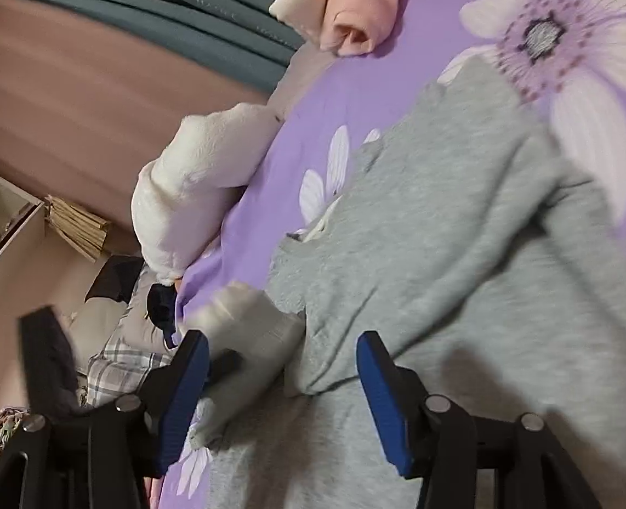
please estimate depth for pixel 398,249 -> Approximately 205 millimetres.
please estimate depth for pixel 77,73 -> Approximately 1049 millimetres.
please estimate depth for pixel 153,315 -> Approximately 829 millimetres.
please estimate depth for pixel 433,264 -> Approximately 149 millimetres.
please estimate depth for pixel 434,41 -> Approximately 269 millimetres.
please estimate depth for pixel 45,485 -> Approximately 43 millimetres.
